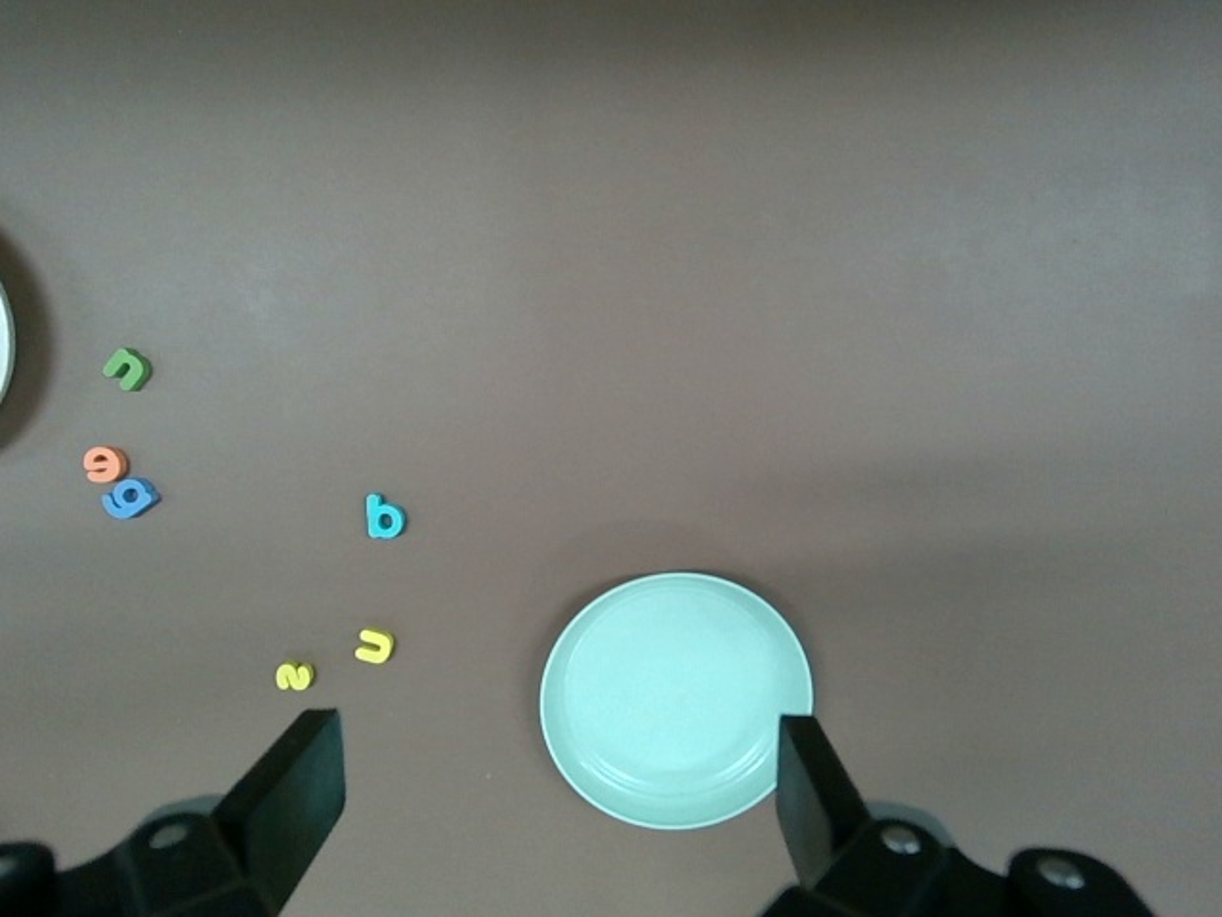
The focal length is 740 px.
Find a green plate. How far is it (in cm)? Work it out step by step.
Position in the image: (678, 700)
Opposite edges: (613, 816), (730, 582)
Apparent span = sqrt((730 - 613)^2 + (816 - 582)^2) = 262 px
Real span: about 20.0 cm
Distance = focal length * real span / apparent span = 740 * 20.0 / 262 = 56.5 cm
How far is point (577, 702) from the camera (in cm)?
55.5
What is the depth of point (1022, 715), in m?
0.569
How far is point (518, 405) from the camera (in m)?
0.528
